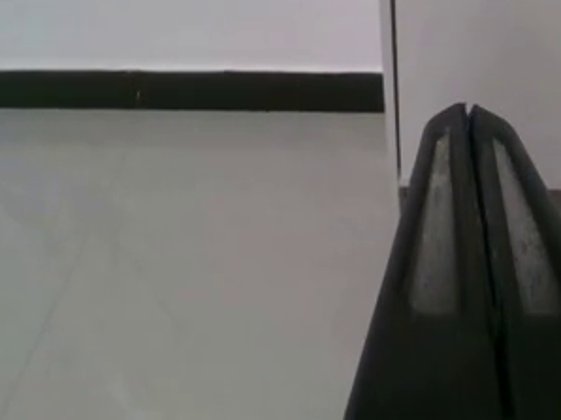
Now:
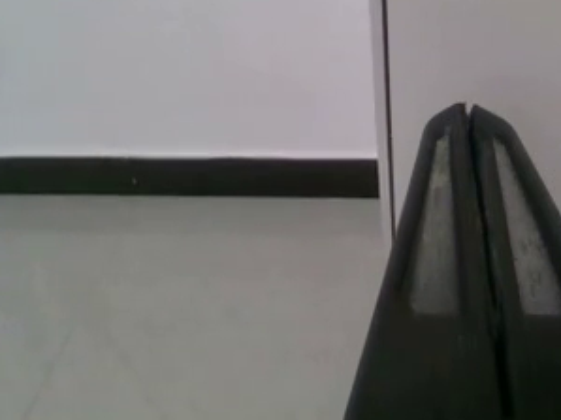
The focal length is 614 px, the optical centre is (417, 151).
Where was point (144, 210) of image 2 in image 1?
[149, 123]
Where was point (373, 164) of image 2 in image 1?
[379, 80]
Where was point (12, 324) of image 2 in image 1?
[27, 233]
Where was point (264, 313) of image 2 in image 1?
[272, 223]
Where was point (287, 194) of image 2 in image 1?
[291, 109]
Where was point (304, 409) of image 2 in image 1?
[312, 312]
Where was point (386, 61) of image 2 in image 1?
out of view
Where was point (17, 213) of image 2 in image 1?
[25, 127]
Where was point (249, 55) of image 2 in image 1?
out of view
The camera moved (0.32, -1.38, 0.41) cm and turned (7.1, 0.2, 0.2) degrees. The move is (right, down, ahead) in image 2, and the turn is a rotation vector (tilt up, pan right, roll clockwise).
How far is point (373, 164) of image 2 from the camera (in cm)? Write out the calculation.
In image 1: (379, 80)
Lens distortion: small
With the camera's turn undone = (379, 80) rotated by (-7.1, -0.2, -0.2) degrees = (377, 157)
Disparity in y = 157 − 164 = -7 px, too small to triangulate
Depth by eye ≈ 95.3 cm
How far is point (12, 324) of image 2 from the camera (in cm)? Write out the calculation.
In image 1: (27, 233)
Lens distortion: too large to triangulate
Depth by eye ≈ 82.7 cm
